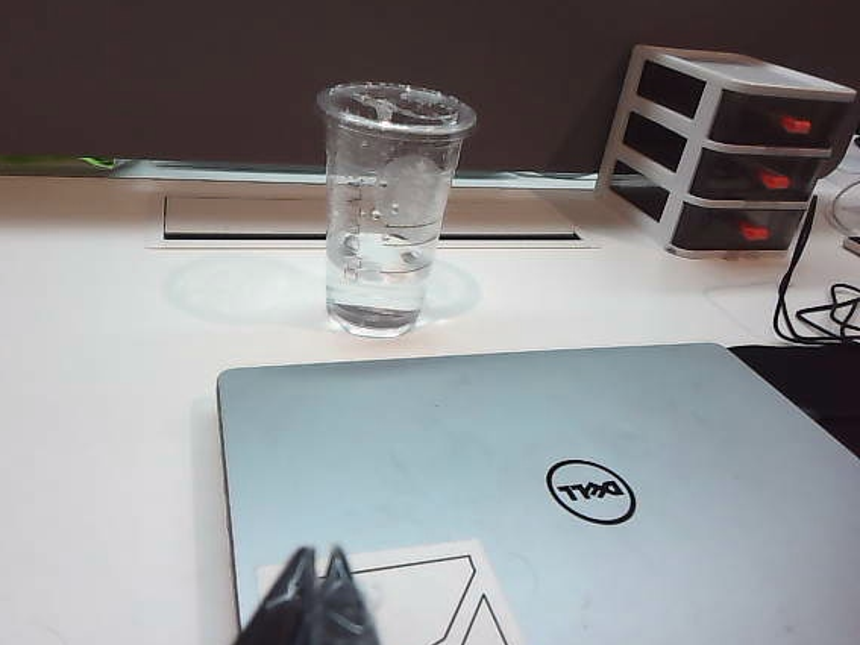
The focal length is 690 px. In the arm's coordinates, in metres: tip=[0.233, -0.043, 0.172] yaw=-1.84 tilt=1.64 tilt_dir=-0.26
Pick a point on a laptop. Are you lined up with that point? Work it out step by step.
Laptop: pixel (659, 510)
Spot straight below the gripper: below the picture
Error right in the picture ≈ 0.144 m
Error up in the picture ≈ 0.178 m
Picture right, in the arm's axes = (cos(yaw), sin(yaw)) = (cos(-1.84), sin(-1.84)) = (-0.266, -0.964)
Picture up, in the arm's axes = (-sin(yaw), cos(yaw)) = (0.964, -0.266)
Move = error right · picture right + error up · picture up = 0.144 · (-0.266, -0.964) + 0.178 · (0.964, -0.266) = (0.133, -0.186) m
Goal = tip + move = (0.233, -0.043) + (0.133, -0.186) = (0.366, -0.229) m
Distance to move = √(0.133² + (-0.186)²) = 0.229 m
Lined up (within 0.02 m)? 0.229 ≥ 0.02, so no
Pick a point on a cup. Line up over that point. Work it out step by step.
Cup: pixel (396, 137)
Spot straight below the gripper: below the picture
Error right in the picture ≈ 0.012 m
Error up in the picture ≈ 0.311 m
Picture right, in the arm's axes = (cos(yaw), sin(yaw)) = (cos(-1.84), sin(-1.84)) = (-0.266, -0.964)
Picture up, in the arm's axes = (-sin(yaw), cos(yaw)) = (0.964, -0.266)
Move = error right · picture right + error up · picture up = 0.012 · (-0.266, -0.964) + 0.311 · (0.964, -0.266) = (0.297, -0.094) m
Goal = tip + move = (0.233, -0.043) + (0.297, -0.094) = (0.530, -0.137) m
Distance to move = √(0.297² + (-0.094)²) = 0.312 m
Lined up before moving (within 0.02 m)? 0.312 ≥ 0.02, so no
